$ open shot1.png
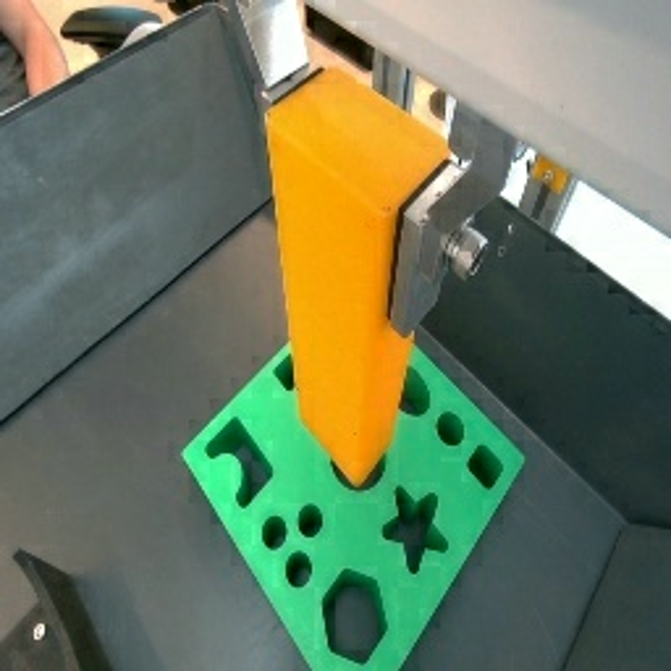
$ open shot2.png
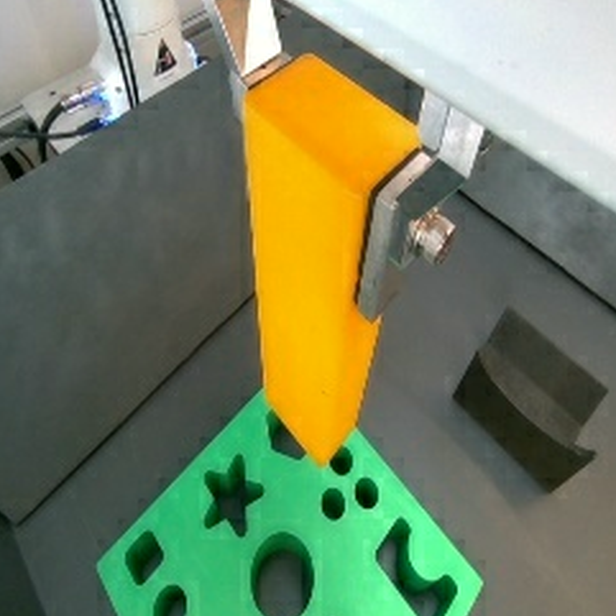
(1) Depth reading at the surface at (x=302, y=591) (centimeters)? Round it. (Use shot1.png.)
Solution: 33 cm.
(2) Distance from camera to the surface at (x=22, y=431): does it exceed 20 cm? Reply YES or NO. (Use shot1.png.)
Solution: YES.
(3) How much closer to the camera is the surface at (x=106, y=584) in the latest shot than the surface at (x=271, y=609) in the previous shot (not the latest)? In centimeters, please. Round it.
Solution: 6 cm.
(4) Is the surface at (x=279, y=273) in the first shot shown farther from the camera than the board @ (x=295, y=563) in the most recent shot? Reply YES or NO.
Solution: YES.
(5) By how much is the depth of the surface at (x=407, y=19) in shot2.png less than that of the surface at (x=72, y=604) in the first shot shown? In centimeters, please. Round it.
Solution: 27 cm.
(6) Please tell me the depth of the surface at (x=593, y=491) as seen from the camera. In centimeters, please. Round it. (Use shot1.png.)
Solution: 41 cm.
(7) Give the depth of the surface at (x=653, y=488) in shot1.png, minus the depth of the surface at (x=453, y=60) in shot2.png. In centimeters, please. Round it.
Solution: 29 cm.
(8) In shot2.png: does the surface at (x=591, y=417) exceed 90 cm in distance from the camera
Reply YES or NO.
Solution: NO.
